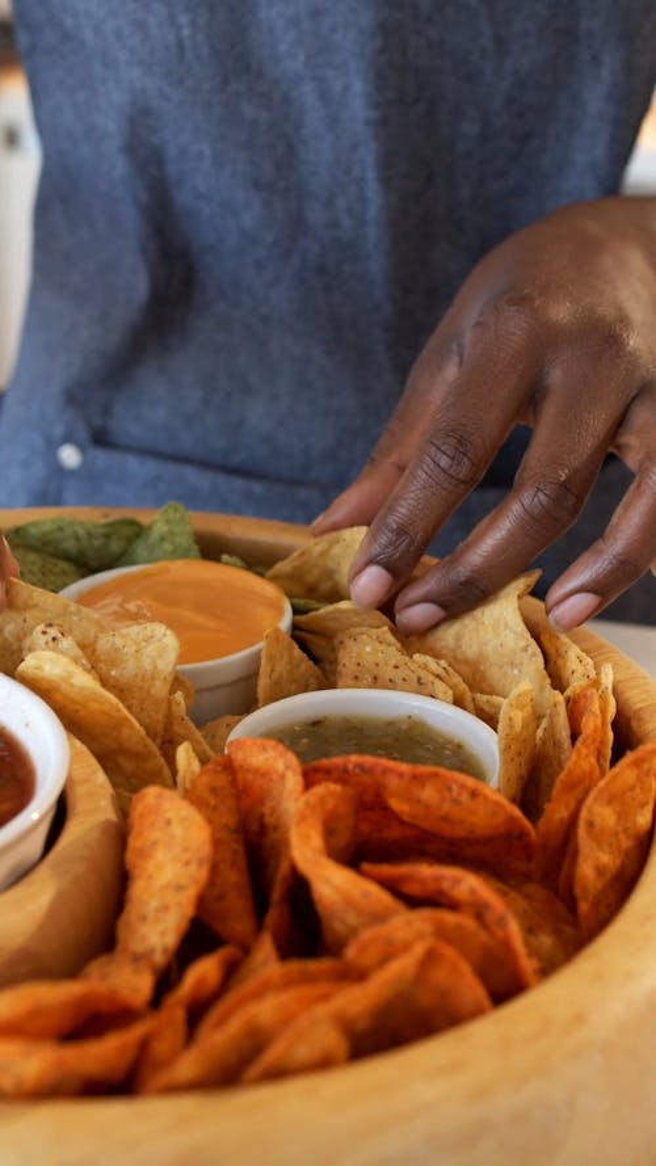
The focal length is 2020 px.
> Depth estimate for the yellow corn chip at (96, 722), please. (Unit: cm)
Approximately 63.2 cm.
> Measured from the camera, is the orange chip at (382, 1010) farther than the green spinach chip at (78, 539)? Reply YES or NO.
NO
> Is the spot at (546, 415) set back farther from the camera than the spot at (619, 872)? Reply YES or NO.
YES
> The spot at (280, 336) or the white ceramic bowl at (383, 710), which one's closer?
Looks like the white ceramic bowl at (383, 710).
